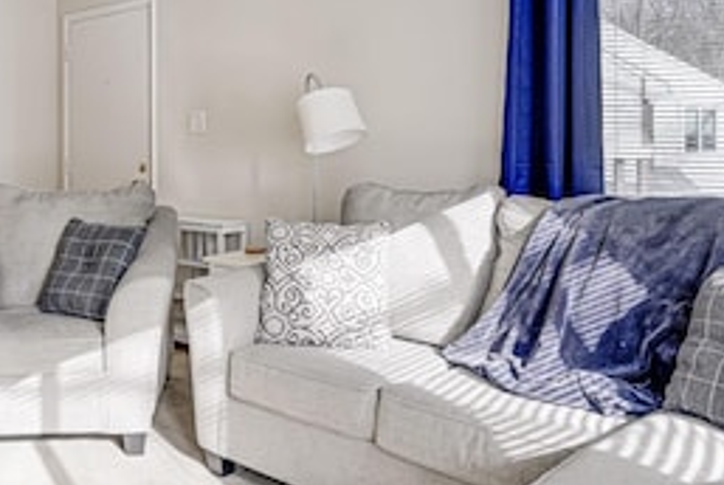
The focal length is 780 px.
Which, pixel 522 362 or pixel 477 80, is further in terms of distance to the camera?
pixel 477 80

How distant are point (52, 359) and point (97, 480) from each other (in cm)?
48

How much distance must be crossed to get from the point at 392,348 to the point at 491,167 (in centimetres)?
95

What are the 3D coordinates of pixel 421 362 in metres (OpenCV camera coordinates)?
(0.18, 0.37, 2.59)

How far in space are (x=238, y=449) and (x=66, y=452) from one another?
721mm

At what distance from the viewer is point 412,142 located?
11.3ft

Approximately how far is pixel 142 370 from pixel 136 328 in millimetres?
157

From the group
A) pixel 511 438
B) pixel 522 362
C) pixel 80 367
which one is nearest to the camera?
pixel 511 438

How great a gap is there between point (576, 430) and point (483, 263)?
2.81 ft

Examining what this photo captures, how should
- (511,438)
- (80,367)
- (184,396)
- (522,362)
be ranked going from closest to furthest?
(511,438), (522,362), (80,367), (184,396)

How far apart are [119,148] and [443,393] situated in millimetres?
3209

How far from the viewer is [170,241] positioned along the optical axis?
10.8 ft

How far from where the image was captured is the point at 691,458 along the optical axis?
1.79 meters

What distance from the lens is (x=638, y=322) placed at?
2.36m

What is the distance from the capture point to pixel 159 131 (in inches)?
178

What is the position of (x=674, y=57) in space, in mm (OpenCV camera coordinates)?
(1107, -674, 2835)

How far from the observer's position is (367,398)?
7.70ft

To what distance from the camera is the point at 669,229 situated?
8.00 feet

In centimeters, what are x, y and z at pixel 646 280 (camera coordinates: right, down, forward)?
(82, 10, 240)

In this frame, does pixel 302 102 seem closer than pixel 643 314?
No

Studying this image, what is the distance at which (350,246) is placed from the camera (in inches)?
111

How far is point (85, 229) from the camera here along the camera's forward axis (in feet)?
10.9

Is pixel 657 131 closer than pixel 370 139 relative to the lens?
Yes
